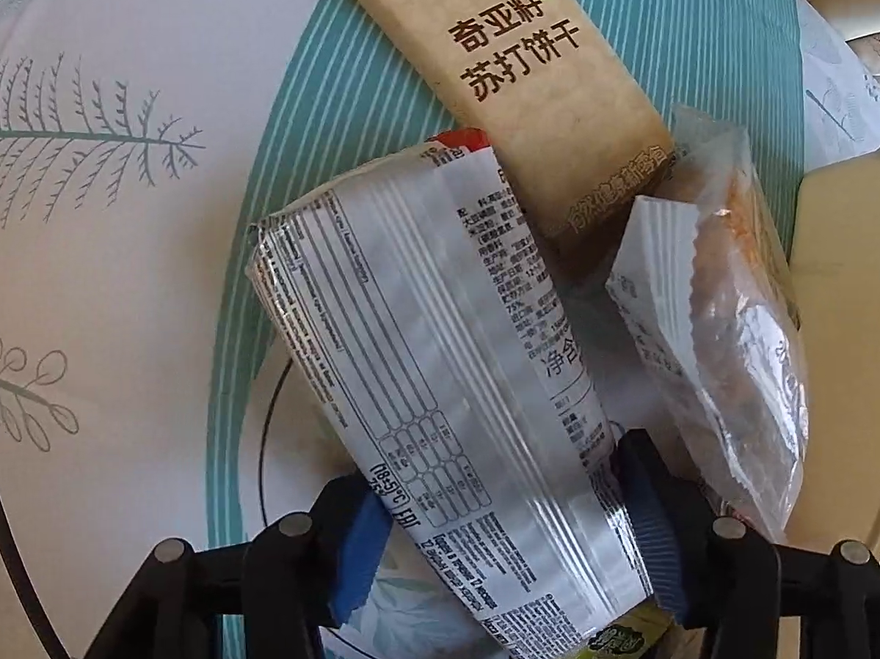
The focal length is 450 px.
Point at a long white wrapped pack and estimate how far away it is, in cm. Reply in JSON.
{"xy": [436, 357], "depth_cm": 9.3}
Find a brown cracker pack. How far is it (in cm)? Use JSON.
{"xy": [517, 70], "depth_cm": 11.8}
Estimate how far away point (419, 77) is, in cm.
12.1
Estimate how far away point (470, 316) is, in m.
0.094
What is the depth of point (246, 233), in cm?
11.0
